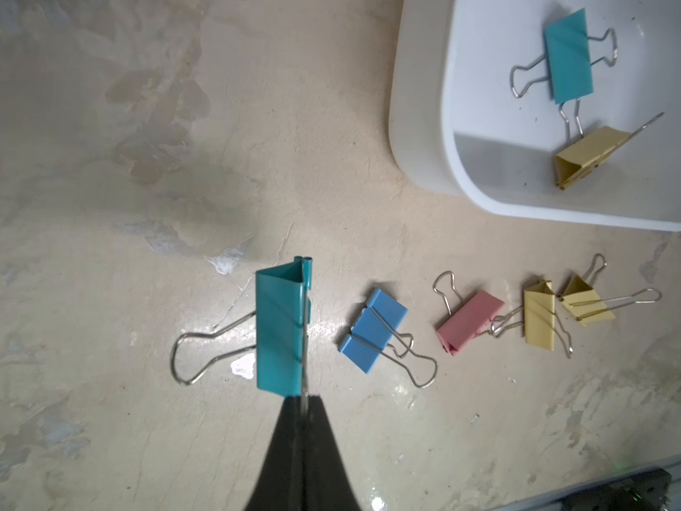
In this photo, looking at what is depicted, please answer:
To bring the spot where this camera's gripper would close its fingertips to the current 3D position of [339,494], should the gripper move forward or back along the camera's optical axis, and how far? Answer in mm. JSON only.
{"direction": "back", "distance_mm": 36}

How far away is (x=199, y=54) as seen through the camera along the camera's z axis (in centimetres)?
13.7

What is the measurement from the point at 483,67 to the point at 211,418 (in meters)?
0.28

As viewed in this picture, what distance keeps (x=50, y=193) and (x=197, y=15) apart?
11.0cm

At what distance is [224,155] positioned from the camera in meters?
0.15

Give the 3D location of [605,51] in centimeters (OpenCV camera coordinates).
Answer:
(19.7, -14.4, 23.9)

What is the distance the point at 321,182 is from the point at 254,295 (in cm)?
7.9

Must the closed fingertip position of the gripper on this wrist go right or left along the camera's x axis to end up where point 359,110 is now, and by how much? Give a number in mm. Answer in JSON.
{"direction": "right", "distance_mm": 23}

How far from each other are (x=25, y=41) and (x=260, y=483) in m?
0.19

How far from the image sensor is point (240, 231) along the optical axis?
0.16m

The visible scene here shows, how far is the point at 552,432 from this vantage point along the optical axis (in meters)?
0.34

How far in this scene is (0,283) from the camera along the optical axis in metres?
0.12

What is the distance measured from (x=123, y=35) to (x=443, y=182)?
0.562 feet

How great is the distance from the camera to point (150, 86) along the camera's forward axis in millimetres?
131

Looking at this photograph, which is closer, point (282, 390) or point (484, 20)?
point (282, 390)

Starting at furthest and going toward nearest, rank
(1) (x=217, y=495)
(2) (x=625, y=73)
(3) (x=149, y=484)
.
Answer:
(2) (x=625, y=73) > (1) (x=217, y=495) > (3) (x=149, y=484)

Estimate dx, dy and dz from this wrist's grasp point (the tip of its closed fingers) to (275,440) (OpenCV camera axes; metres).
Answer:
(-0.005, -0.004, -0.022)

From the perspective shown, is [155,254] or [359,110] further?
[359,110]

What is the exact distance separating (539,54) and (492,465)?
342 mm

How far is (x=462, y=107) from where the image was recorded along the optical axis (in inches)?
7.74

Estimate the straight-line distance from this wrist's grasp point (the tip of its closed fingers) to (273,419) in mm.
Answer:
124

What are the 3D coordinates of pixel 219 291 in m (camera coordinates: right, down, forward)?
(-0.074, 0.020, 0.165)

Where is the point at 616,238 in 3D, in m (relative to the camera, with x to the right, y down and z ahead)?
(0.259, -0.016, 0.308)

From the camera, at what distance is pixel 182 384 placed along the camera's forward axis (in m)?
0.17

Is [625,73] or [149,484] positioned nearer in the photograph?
[149,484]

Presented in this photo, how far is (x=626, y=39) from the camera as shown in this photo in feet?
0.80

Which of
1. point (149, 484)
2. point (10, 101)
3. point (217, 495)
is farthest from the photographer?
point (217, 495)
